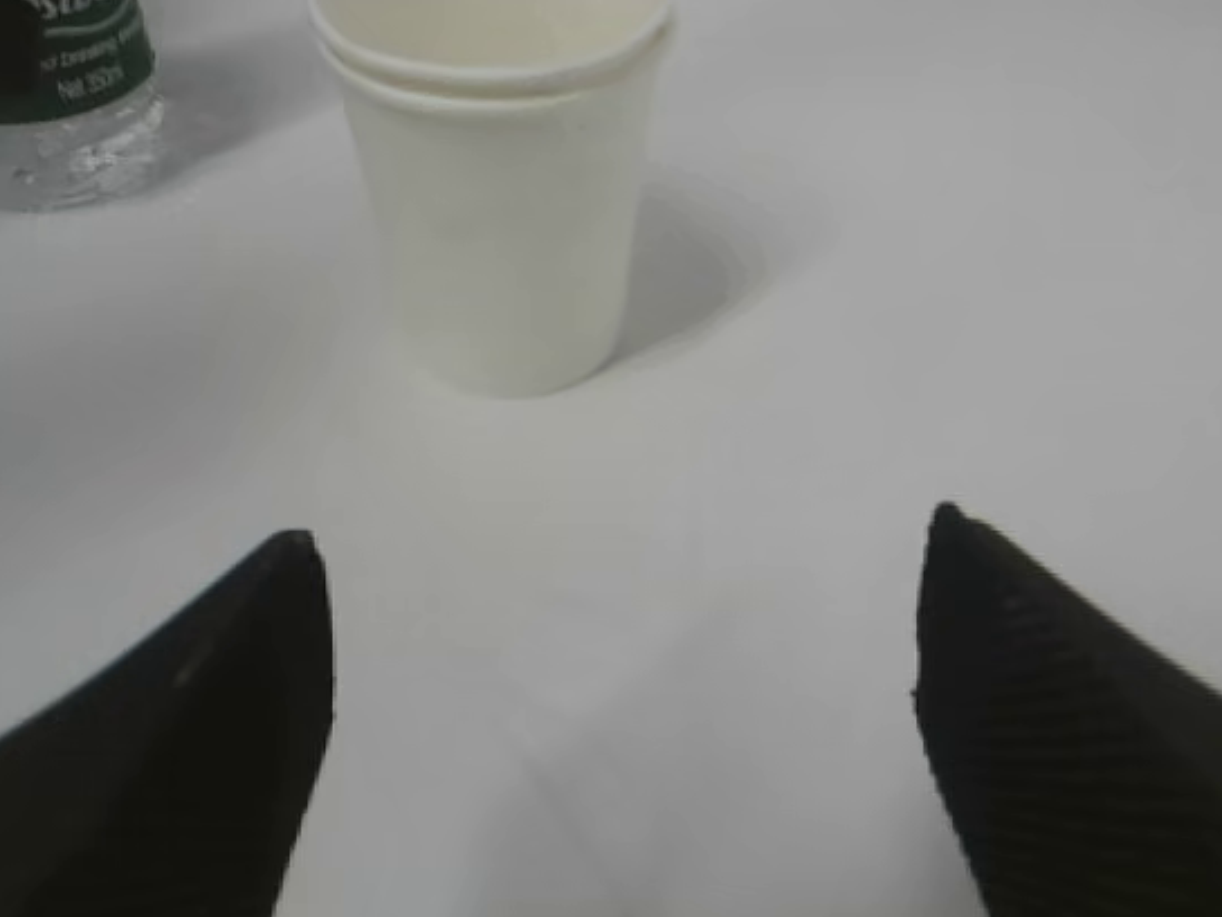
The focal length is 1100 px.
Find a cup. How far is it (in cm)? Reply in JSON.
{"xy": [490, 151], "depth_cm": 20.0}
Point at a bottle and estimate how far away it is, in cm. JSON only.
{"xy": [37, 21], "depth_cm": 26.6}
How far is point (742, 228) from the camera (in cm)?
30.9
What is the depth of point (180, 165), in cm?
32.0
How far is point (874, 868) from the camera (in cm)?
18.0
